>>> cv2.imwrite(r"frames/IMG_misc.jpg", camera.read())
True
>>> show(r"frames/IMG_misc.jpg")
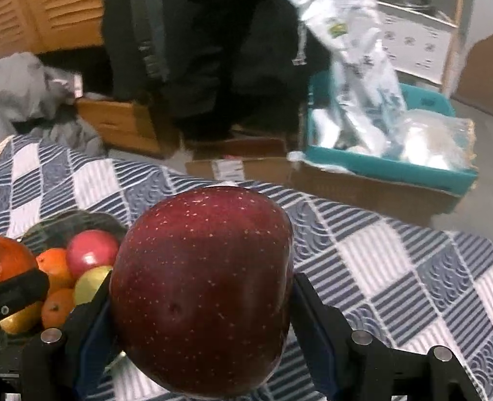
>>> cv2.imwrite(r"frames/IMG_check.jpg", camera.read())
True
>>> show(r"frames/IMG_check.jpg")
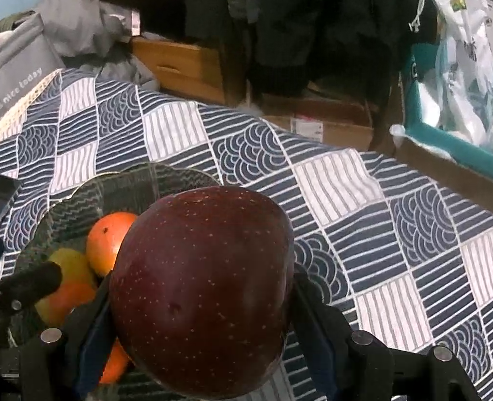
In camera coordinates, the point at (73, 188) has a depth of 32.9 centimeters.
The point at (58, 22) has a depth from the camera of 54.8 centimeters.
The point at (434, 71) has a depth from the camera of 46.0 centimeters.
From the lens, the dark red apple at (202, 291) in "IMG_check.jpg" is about 7.7 centimeters away.
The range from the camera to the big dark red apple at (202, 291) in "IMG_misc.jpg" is 7.6 centimeters.
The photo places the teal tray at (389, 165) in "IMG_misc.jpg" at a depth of 47.5 centimeters.
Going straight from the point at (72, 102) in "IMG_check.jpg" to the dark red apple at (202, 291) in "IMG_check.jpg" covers 46.8 centimeters.
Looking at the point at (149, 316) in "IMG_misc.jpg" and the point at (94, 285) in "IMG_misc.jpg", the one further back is the point at (94, 285) in "IMG_misc.jpg".
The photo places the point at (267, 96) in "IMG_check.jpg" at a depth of 77.9 centimeters.
